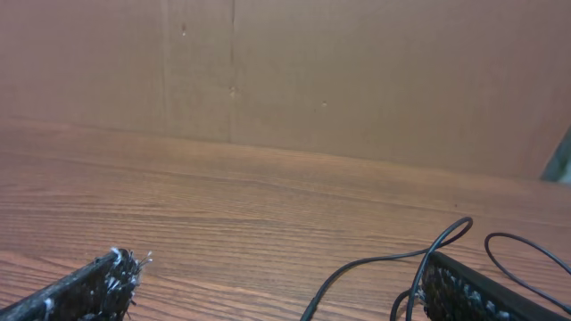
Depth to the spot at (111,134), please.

approximately 644 mm

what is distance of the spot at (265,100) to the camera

approximately 606 mm

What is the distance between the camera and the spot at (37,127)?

approximately 642 mm

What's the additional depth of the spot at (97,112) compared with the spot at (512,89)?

approximately 129 mm

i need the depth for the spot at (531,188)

approximately 568 mm

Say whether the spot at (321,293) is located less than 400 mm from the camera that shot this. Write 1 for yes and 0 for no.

1

